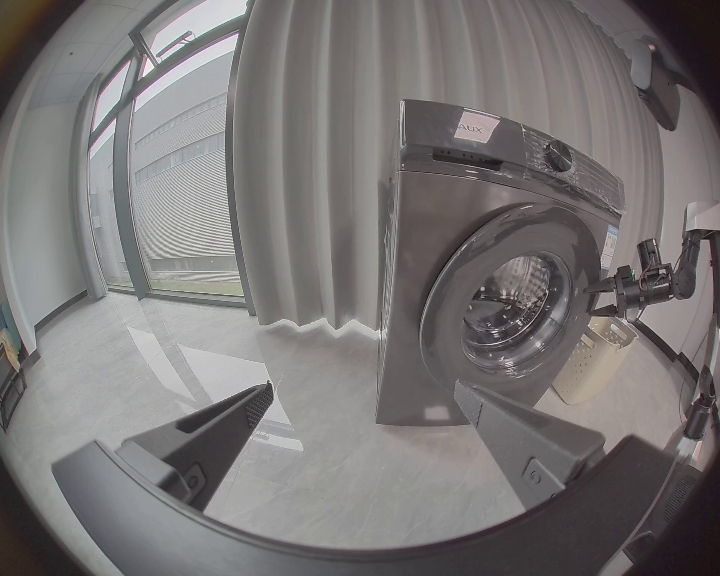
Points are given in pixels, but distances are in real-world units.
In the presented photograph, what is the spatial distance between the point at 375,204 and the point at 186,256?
1.483 m

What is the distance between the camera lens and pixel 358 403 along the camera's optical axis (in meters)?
0.649

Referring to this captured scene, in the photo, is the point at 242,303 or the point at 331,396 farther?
the point at 242,303

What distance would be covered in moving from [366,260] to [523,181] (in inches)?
26.64

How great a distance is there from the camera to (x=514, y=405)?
55mm

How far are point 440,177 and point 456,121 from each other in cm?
9.7

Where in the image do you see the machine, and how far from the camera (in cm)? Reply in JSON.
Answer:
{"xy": [421, 248], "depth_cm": 31.7}

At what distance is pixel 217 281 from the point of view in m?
1.278

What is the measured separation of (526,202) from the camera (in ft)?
0.834

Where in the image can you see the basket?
(593, 361)

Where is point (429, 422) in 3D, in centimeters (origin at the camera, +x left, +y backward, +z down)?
(-22.9, -53.3, 44.1)

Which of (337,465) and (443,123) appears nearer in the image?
(443,123)

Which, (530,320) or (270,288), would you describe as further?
(270,288)

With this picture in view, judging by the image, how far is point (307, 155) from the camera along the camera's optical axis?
715 mm

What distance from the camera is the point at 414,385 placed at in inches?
17.91

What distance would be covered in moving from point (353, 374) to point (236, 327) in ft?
2.508

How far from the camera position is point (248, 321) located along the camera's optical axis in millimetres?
1099

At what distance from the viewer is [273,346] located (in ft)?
3.010

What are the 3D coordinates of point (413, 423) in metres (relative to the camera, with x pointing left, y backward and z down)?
(-0.177, -0.539, 0.442)
